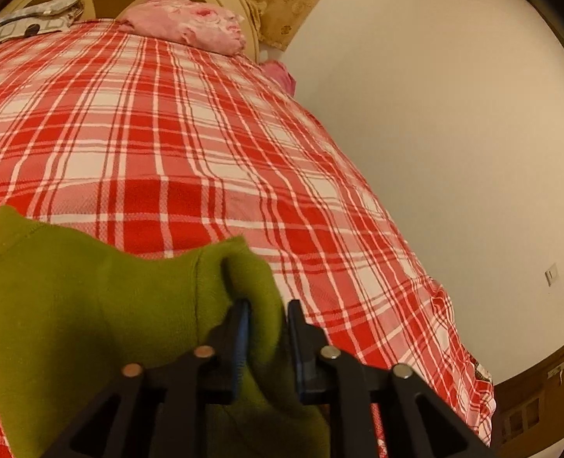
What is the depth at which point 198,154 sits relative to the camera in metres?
0.276

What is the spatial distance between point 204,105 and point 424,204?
4.044 feet

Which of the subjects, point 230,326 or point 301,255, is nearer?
point 230,326

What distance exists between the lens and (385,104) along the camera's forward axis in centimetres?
129.9

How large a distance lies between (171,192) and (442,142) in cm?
139.1

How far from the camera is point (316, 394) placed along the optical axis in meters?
0.061

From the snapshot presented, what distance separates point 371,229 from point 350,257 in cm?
13.0

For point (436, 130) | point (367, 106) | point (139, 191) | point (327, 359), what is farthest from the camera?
point (367, 106)

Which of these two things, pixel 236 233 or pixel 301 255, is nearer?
pixel 236 233

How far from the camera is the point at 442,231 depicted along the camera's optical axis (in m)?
1.095

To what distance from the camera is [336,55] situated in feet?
4.790

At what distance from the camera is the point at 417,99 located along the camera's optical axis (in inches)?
44.34

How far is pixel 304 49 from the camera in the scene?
4.397 feet

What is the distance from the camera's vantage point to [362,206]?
459 mm

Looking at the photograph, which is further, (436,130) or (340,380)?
(436,130)

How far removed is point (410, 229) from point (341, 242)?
44.81 inches

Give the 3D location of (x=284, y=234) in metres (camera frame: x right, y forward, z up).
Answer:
(0.002, 0.266, -0.006)

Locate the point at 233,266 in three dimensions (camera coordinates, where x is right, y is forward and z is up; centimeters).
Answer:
(-2.5, 11.9, -1.9)

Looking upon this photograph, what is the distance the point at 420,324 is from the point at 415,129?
1.262m

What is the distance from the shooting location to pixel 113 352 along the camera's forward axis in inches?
3.39

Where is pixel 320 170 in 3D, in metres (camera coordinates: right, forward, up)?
(0.072, 0.431, 0.109)

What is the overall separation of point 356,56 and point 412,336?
1876 millimetres

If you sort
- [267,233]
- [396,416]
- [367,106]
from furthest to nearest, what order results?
[367,106]
[267,233]
[396,416]
